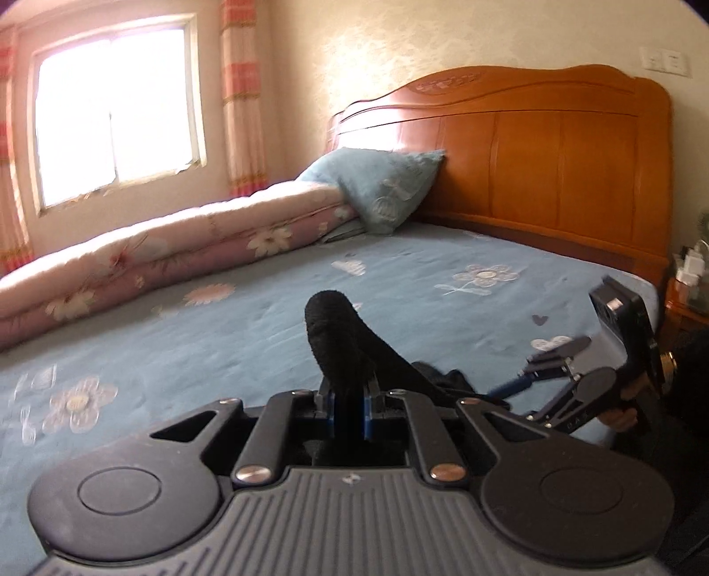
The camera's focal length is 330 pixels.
Q: Out of the point at (225, 183) and the headboard at (554, 164), which is closer in? Tell me briefly.
A: The headboard at (554, 164).
Q: Can you tell how far the point at (492, 280) is from the camera (m)? Roughly is fine. Tell me briefly.
A: Roughly 0.7 m from the viewpoint.
Q: So how much further back is the point at (311, 112) than the point at (484, 165), then (m)? Roughly is fine. Tell me briefly.
A: 1.0 m behind.
Q: How far off is the point at (165, 210) from whoever took this picture (m)? Roughly is fine. Tell me briefly.
A: 2.2 m from the camera.
Q: Let me know the depth of the point at (278, 98). In m, please. Roughly is fine. Tell me briefly.
A: Maybe 2.3 m.
Q: I want to know how far the headboard at (554, 164) is from the point at (278, 98). In m, please. Roughly is fine. Tell me briefly.
A: Around 2.3 m.
